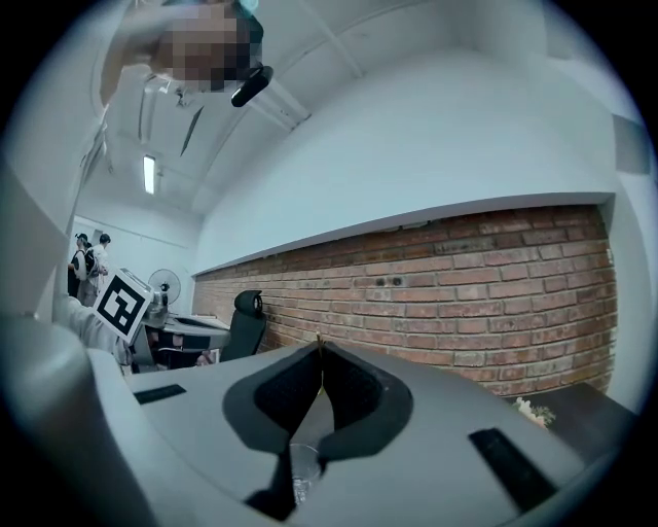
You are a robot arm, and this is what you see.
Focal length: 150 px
foreground pick, the point at column 251, row 286 vs the point at column 231, row 278 = point at column 251, row 286
camera depth of the point at column 305, row 220 (cm) = 80
the point at column 205, row 252 distance from lens (cm) = 227
